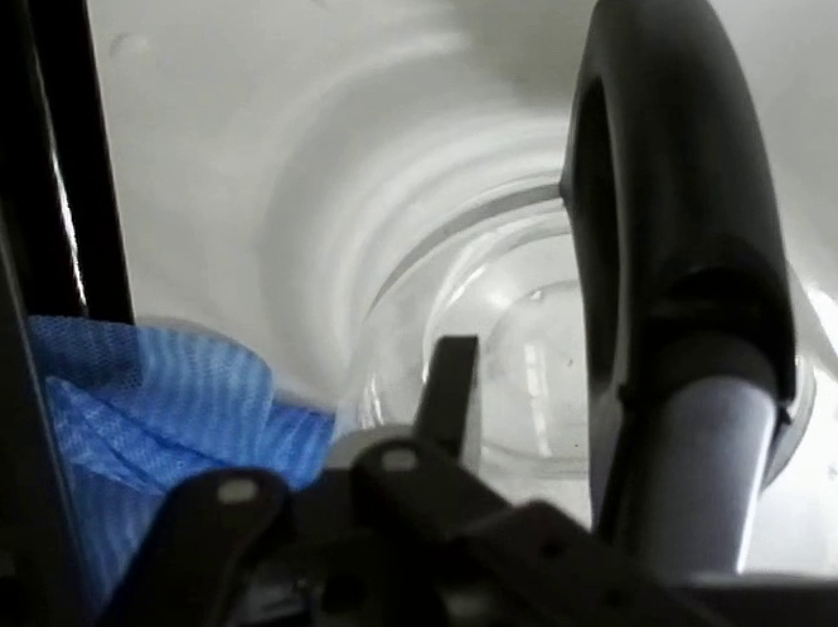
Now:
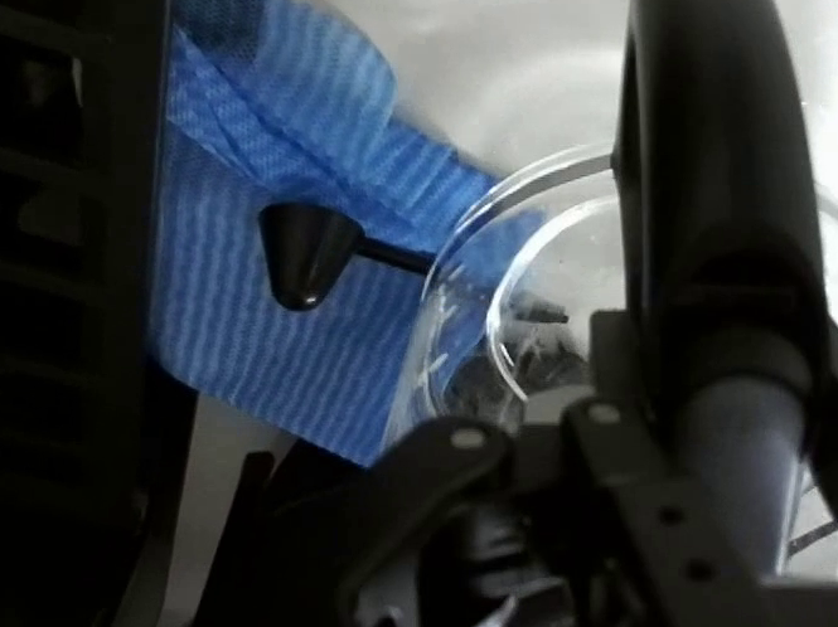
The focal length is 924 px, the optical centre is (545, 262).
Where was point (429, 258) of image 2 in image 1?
hidden
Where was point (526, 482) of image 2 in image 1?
on the gripper
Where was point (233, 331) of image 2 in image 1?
out of view
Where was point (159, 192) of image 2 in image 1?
[78, 530]
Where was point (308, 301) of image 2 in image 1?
hidden
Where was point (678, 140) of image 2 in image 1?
moved
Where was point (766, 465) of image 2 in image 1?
moved
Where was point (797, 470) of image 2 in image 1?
moved
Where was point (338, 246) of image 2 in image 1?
hidden
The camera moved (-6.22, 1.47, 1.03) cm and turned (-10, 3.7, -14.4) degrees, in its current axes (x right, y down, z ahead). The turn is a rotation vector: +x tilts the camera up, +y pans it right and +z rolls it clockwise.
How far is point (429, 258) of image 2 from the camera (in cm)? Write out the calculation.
Same point in image 1: hidden, so can't triangulate
Estimated depth ≈ 32.4 cm
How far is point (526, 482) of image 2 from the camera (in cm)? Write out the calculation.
Same point in image 1: it moves with the camera, so can't triangulate
Estimated depth ≈ 11.9 cm
